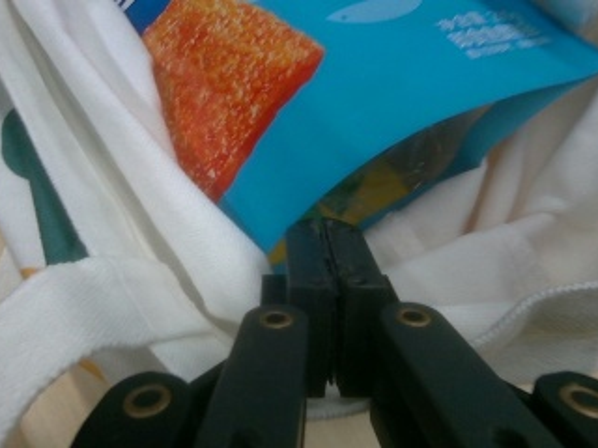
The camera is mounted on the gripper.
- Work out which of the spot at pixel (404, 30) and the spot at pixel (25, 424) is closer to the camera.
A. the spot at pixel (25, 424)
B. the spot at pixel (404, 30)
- B
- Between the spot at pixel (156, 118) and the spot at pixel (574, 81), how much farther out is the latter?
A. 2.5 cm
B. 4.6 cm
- A
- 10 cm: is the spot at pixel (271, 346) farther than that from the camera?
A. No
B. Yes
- A
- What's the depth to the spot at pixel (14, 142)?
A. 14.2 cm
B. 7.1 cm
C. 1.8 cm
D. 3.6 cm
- A
